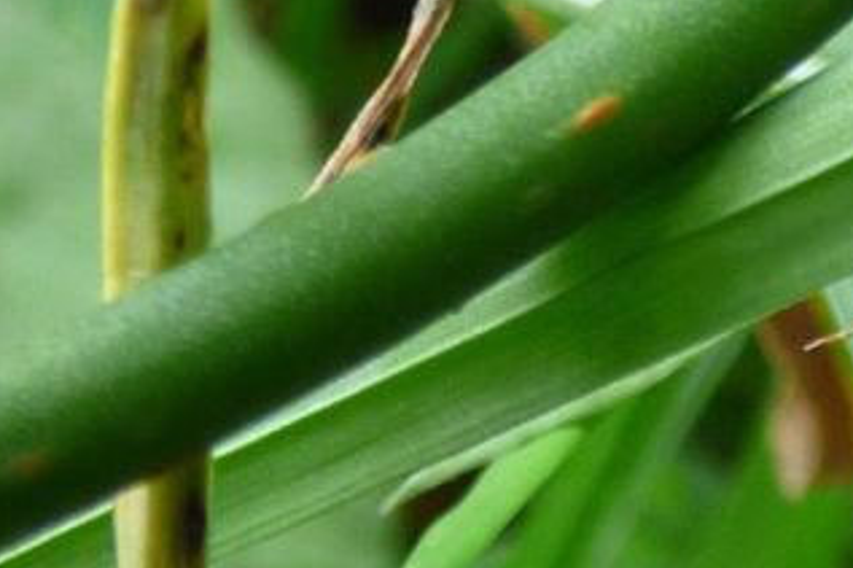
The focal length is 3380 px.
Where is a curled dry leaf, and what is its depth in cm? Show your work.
Location: (819, 407)
Edges: (789, 308), (840, 483)
Span in pixels = √((840 - 789)² + (483 - 308)²) = 182 px
Actual span ≈ 1.1 cm
Distance from the camera = focal length · actual span / span in pixels = 3380 · 1.1 / 182 = 20.4 cm
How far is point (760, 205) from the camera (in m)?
0.135
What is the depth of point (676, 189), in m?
0.135
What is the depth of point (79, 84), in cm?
24.8
